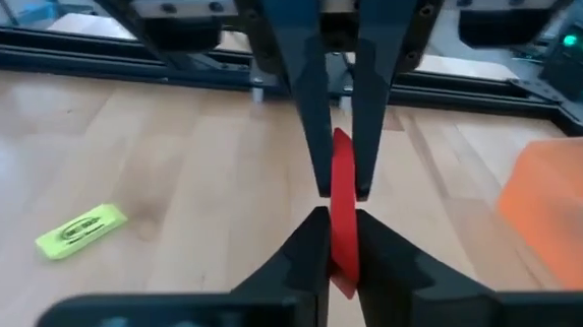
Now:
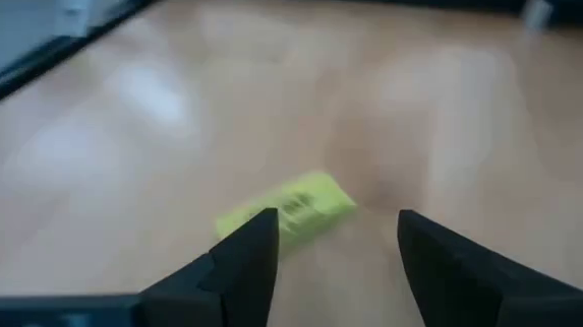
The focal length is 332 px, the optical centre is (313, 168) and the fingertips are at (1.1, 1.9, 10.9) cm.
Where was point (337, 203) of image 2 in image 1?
[116, 219]
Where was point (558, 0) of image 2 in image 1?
[267, 87]
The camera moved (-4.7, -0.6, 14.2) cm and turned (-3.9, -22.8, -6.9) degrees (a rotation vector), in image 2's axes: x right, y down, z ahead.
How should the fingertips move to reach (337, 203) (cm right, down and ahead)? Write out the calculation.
Match in image 1: (116, 219)
Lens distortion: small
Without the rotation = (116, 219) rotated by (3.9, 22.8, 6.9) degrees = (265, 177)
Shift in x = 265 − 337 = -72 px
Pixels from centre = 265 − 313 = -48 px
Depth = (focal length × move right − pixels from centre × move ahead) ÷ shift = (332 × (-4.7) − (-48) × 14.2) ÷ (-72) = (-1560.4 − (-681.6)) ÷ (-72) = -878.8 ÷ (-72) = 12.2 cm
Right of the camera = (x − centre x) × depth ÷ focal length = (337 − 313) × 12.2 ÷ 332 = 0.9 cm
Down from the camera = (y − centre y) × depth ÷ focal length = (203 − 168) × 12.2 ÷ 332 = 1.3 cm
From the fingertips = (right, down, depth) − fingertips = (0.9, 1.3, 12.2) − (1.1, 1.9, 10.9) = (-0.2, -0.6, 1.3) cm
Would closing now pinch that exact spot? maybe
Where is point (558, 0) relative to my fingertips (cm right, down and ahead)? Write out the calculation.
Match in image 1: (267, 87)
Lens distortion: small
Without the rotation = (267, 87) rotated by (3.9, 22.8, 6.9) degrees = (414, 62)
Shift in x = 414 − 558 = -144 px
Pixels from centre = 414 − 313 = 101 px
Depth = (focal length × move right − pixels from centre × move ahead) ÷ shift = (332 × (-4.7) − 101 × 14.2) ÷ (-144) = (-1560.4 − 1434.2) ÷ (-144) = -2994.6 ÷ (-144) = 20.8 cm
Right of the camera ≈ 15.6 cm
Down from the camera ≈ -10.7 cm
From the fingertips = (right, down, depth) − fingertips = (15.6, -10.7, 20.8) − (1.1, 1.9, 10.9) = (14.5, -12.6, 9.9) cm
Would closing now pinch that exact spot? no
